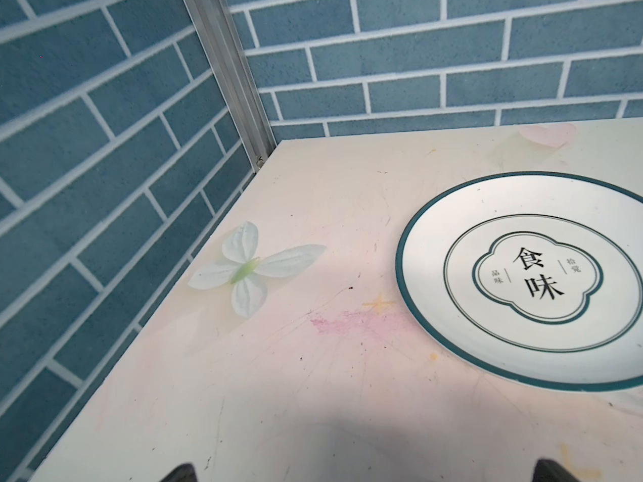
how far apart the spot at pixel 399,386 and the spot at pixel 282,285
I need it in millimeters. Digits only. 127
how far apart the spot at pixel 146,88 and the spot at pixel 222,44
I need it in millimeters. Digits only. 118
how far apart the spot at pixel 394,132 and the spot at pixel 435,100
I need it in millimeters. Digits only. 60
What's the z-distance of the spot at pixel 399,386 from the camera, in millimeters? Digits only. 187
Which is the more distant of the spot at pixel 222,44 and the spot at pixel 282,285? spot at pixel 222,44
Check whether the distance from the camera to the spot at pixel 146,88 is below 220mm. No.
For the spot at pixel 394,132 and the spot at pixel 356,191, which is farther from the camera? spot at pixel 394,132
